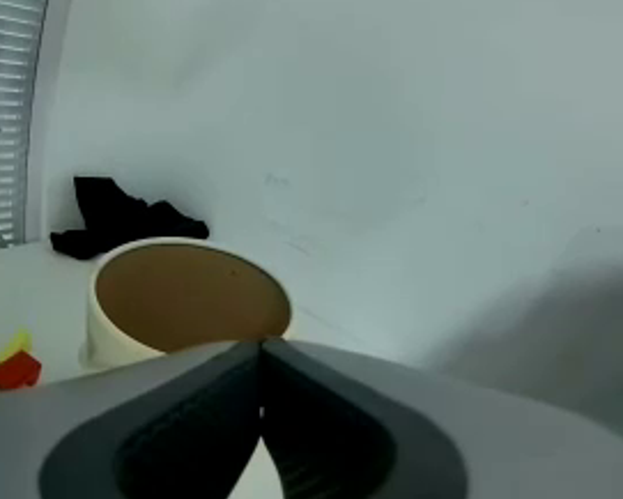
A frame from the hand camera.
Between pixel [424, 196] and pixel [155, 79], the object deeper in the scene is pixel [155, 79].
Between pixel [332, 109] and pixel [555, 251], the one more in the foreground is pixel [555, 251].
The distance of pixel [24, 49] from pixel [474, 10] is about 691 mm.
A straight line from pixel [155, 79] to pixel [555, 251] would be 741 mm long.
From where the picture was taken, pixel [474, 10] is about 386 mm away.
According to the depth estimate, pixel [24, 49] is 370 mm from the camera.
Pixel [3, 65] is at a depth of 358 mm.
